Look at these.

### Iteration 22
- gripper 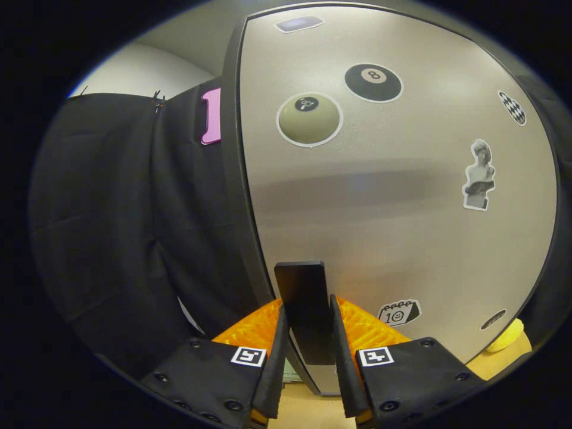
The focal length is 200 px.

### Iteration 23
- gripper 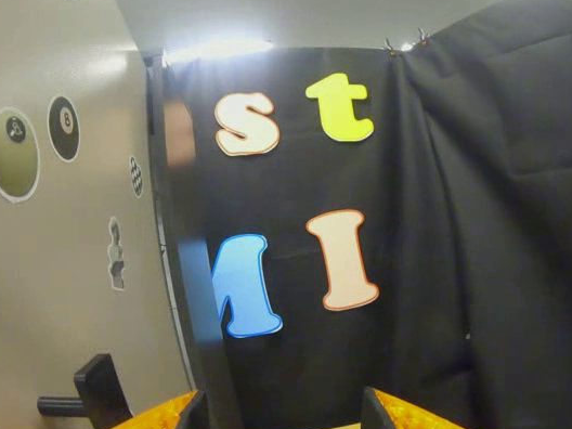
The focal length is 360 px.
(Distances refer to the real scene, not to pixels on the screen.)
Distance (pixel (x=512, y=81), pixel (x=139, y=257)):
93.0 cm
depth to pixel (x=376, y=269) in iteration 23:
91.3 cm
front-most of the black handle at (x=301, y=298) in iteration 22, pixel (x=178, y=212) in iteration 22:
the black handle at (x=301, y=298) in iteration 22
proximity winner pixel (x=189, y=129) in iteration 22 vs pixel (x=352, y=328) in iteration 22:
pixel (x=352, y=328) in iteration 22
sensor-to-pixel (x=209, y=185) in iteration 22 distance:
57.6 cm
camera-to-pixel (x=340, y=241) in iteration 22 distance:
12.9 cm
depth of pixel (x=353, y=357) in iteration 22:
5.5 cm
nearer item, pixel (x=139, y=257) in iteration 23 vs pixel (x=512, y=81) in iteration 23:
pixel (x=139, y=257) in iteration 23
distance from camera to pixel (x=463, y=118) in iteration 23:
82.2 cm
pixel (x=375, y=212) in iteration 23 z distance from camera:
94.3 cm
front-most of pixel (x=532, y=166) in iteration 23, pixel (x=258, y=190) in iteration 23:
pixel (x=532, y=166) in iteration 23
